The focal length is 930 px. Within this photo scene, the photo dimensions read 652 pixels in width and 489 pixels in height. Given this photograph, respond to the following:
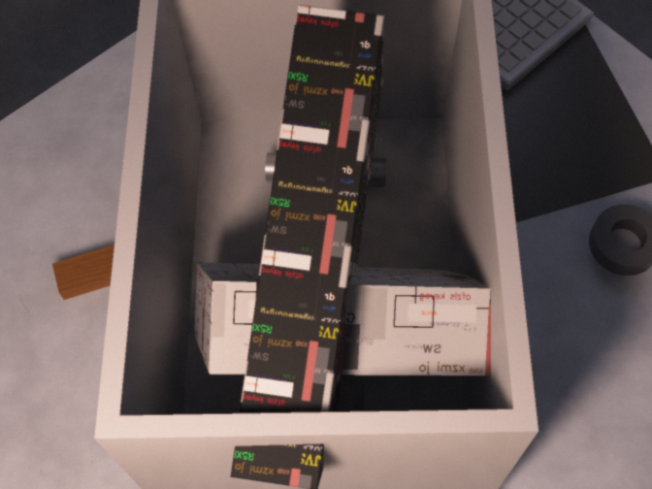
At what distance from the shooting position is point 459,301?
0.625m

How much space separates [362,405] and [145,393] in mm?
216

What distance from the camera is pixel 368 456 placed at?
59.6cm

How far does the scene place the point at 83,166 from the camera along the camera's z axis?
890mm

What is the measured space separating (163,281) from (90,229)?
7.54 inches

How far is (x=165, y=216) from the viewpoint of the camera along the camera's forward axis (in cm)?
71.0

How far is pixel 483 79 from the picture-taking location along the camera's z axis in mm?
657

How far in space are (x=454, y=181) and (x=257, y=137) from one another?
0.660ft

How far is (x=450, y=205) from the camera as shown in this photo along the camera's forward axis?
84.8cm

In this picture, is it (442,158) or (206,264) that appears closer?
(206,264)

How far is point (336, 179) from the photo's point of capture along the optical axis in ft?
1.867

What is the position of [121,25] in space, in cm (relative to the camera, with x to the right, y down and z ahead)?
(-45.9, -49.2, 211.2)

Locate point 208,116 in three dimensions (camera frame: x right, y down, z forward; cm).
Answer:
(-11.3, -12.2, 89.9)

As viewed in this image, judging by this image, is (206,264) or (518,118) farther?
(518,118)

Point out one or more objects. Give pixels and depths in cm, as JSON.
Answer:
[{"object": "box", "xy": [311, 233], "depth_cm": 56.9}]

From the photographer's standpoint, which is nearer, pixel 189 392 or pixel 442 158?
pixel 189 392

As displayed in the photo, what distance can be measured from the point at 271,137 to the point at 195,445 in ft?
1.312

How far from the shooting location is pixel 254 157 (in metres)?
0.886
